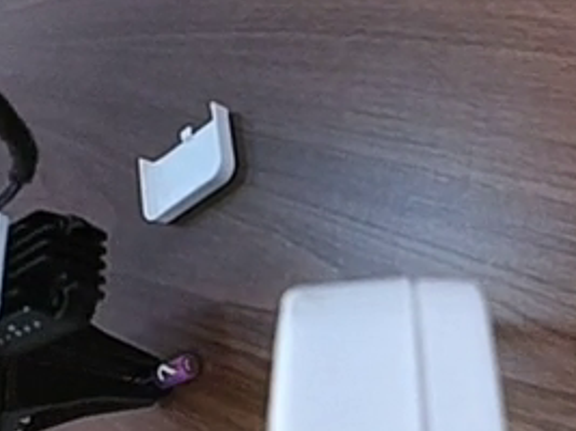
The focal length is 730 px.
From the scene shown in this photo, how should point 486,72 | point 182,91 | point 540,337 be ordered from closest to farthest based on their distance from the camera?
point 540,337 → point 486,72 → point 182,91

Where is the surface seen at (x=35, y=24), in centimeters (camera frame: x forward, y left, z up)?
(52.9, 19.4, 14.7)

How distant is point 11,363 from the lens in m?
0.26

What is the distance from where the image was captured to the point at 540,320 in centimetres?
20.8

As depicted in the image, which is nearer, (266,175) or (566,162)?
(566,162)

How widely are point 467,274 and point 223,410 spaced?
121 mm

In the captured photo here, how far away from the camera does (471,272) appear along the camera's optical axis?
0.751 ft

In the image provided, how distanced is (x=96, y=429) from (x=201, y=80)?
18.1 centimetres

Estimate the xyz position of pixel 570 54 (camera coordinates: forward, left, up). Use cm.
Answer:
(22.2, -9.0, 5.4)

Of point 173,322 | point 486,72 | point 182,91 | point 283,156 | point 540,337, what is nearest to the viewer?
point 540,337

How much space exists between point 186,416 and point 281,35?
0.563ft

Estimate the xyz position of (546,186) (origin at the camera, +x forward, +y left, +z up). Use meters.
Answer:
(0.217, -0.080, 0.010)

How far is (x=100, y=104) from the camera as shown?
41.9 centimetres

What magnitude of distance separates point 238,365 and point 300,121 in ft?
0.33

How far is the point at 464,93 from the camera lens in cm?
24.7

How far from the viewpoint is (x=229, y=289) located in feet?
1.00

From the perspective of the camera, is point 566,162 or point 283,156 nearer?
point 566,162

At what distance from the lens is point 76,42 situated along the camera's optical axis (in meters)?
0.47

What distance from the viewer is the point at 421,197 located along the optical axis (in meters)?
0.25

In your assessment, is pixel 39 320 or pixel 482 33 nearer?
pixel 39 320

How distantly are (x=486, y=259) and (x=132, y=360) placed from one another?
160mm

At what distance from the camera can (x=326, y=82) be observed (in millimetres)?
294
